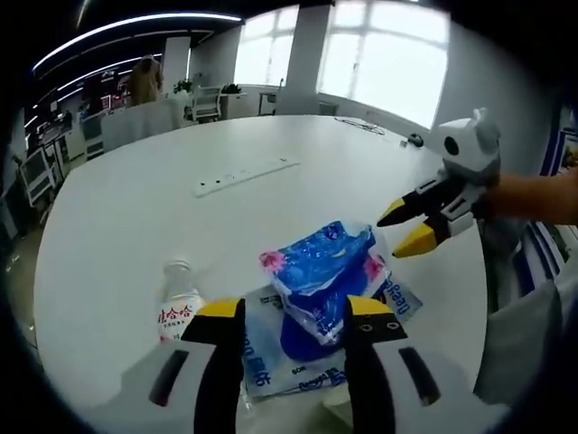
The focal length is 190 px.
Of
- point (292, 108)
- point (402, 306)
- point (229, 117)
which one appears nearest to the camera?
point (402, 306)

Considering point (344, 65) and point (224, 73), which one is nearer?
point (344, 65)

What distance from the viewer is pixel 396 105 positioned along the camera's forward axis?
1.818m

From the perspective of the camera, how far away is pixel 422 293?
21.9 cm

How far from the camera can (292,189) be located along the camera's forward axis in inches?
15.14

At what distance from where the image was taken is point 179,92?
7.410ft

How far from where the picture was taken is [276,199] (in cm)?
35.0

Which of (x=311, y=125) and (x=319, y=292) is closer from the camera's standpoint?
(x=319, y=292)

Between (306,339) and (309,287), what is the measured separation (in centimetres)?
5.9

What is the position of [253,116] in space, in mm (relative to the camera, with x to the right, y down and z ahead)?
(-774, -1861, 3193)

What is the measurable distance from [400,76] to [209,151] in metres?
2.420

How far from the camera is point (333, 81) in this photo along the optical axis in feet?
7.289

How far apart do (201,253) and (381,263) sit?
232 millimetres

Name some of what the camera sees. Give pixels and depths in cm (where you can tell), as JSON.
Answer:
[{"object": "flat white-and-blue bag", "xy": [271, 361], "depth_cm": 13.4}, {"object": "white table", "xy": [118, 235]}, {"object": "blue tissue pack", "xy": [321, 270], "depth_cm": 17.0}, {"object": "small water bottle", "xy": [177, 307]}, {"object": "white power strip", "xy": [244, 176], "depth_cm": 39.8}]

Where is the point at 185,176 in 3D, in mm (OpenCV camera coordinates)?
(-244, -86, 371)

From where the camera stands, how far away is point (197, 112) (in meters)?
2.460

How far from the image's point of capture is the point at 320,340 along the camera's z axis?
5.25 inches

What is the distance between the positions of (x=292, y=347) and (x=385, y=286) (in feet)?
0.433
